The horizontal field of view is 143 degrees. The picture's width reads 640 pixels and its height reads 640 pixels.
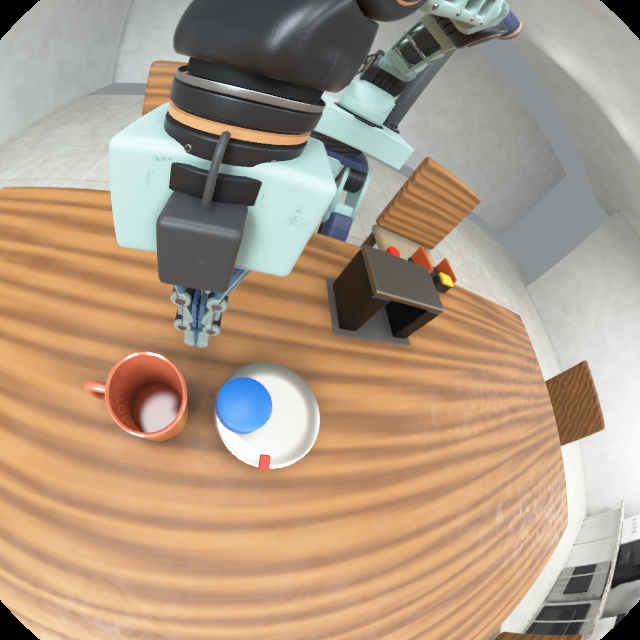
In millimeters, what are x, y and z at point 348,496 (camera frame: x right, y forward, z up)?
(39, 290, -240)

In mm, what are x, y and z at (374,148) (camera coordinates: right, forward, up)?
(142, 555, 447)

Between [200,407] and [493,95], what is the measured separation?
6669 mm

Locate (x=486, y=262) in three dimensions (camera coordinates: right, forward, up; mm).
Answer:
(2904, 3745, 1003)

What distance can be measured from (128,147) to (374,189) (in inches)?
131.10

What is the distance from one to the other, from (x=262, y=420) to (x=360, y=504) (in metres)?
0.20

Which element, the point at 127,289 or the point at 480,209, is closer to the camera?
the point at 127,289

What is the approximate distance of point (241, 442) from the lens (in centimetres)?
23.8

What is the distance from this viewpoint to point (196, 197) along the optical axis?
7.9 centimetres

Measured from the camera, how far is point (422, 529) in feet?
0.97

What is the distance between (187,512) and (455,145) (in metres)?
6.56

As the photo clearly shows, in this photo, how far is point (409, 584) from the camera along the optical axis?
23.2 cm

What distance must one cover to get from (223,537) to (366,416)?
0.869ft

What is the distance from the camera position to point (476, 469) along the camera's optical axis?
1.339ft

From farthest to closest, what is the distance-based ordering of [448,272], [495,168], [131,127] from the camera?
[495,168], [448,272], [131,127]

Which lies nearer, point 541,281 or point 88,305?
point 88,305

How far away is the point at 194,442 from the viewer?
0.817ft

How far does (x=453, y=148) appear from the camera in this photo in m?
4.30

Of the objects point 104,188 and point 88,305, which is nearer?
point 88,305

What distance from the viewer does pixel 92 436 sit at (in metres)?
0.19

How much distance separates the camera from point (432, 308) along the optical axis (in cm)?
40.0

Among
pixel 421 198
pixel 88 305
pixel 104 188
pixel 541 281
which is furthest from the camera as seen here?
pixel 541 281

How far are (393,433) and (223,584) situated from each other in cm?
33.2
